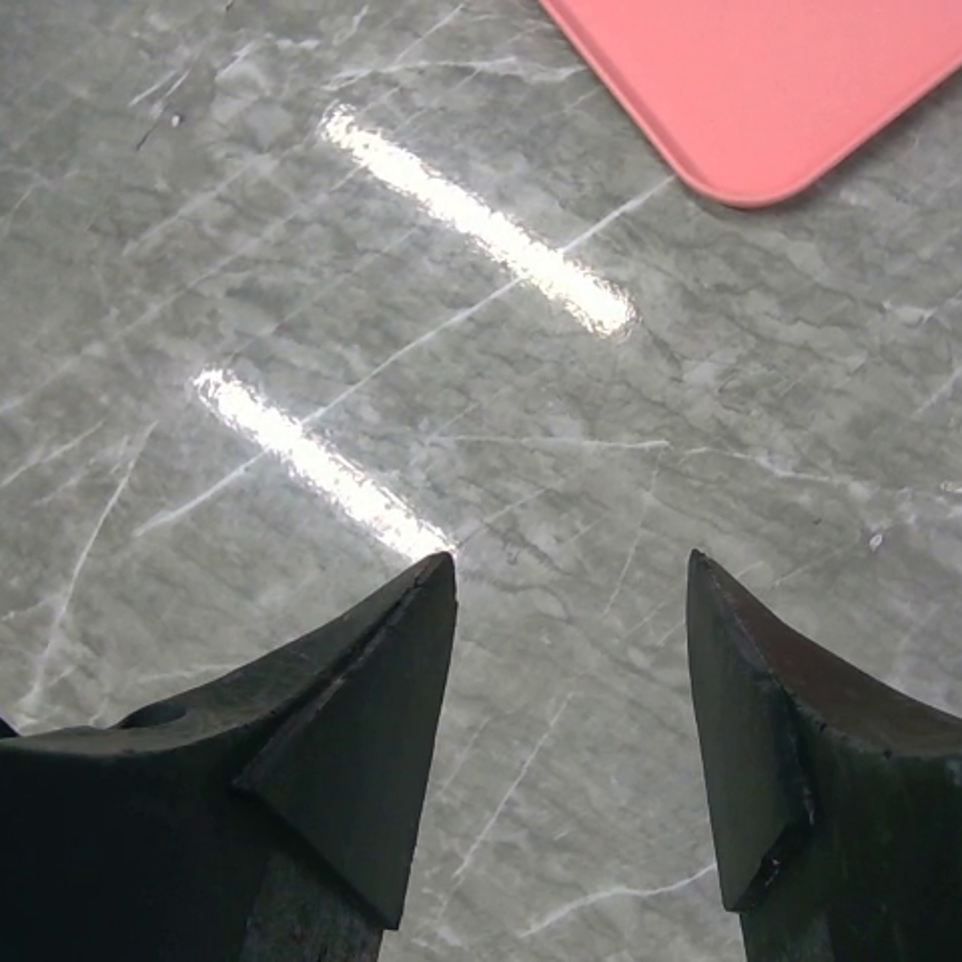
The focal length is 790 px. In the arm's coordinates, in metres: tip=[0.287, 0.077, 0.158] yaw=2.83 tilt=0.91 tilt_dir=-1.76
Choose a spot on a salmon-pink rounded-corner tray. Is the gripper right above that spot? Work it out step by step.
Salmon-pink rounded-corner tray: pixel (754, 95)
Where the gripper would land: (645, 536)
Gap right in the picture ≈ 0.041 m
Gap up in the picture ≈ 0.162 m
Picture right, in the arm's axes = (cos(yaw), sin(yaw)) = (cos(2.83), sin(2.83)) = (-0.952, 0.307)
Picture up, in the arm's axes = (-sin(yaw), cos(yaw)) = (-0.307, -0.952)
Move = gap right × picture right + gap up × picture up = 0.041 × (-0.952, 0.307) + 0.162 × (-0.307, -0.952) = (-0.089, -0.142) m
Goal = tip + move = (0.287, 0.077) + (-0.089, -0.142) = (0.198, -0.065) m
Distance to move = √((-0.089)² + (-0.142)²) = 0.168 m
Lined up (within 0.02 m)? 0.168 ≥ 0.02, so no
